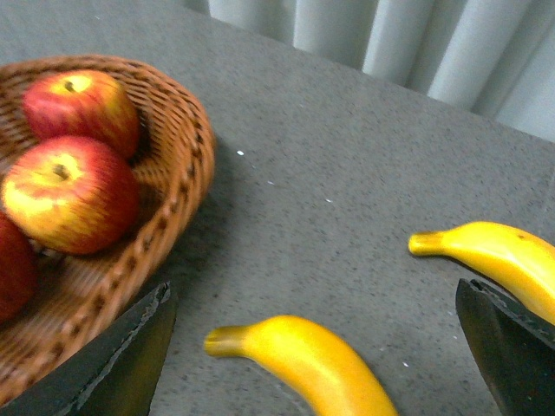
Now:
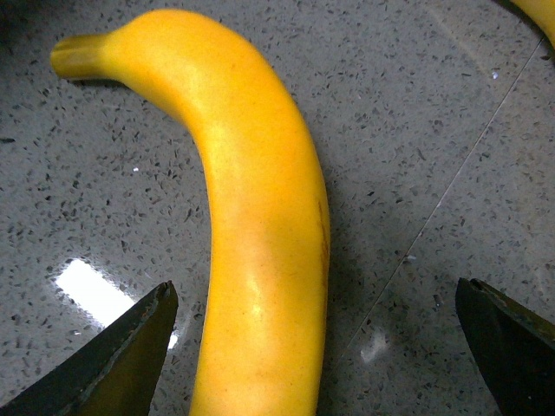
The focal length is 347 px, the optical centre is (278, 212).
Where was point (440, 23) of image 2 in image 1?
[449, 299]
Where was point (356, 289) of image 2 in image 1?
out of view
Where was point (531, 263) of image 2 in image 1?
out of view
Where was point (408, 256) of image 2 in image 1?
out of view
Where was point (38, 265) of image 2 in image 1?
out of view
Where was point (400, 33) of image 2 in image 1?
[423, 309]
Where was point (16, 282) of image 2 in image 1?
out of view
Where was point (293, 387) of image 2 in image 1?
out of view
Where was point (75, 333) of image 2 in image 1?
out of view
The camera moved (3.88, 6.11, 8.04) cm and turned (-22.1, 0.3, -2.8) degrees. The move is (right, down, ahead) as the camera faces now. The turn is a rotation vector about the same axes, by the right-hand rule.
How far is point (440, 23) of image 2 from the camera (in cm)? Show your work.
Same point in image 1: (449, 299)
Lens distortion: small
With the camera's turn undone = (449, 299) rotated by (22.1, -0.3, 2.8) degrees = (441, 171)
Shift in y = 171 - 23 = 148 px
Pixels from centre = 171 - 212 = -41 px
Depth = (focal length · move down - pixels from centre · move ahead) / shift = (347 · 6.11 - (-41) · 8.04) / 148 = (2120.17 - (-329.64)) / 148 = 2449.81 / 148 = 16.6 cm
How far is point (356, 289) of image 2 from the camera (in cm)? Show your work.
Same point in image 1: out of view, so can't triangulate
Depth ≈ 12.6 cm
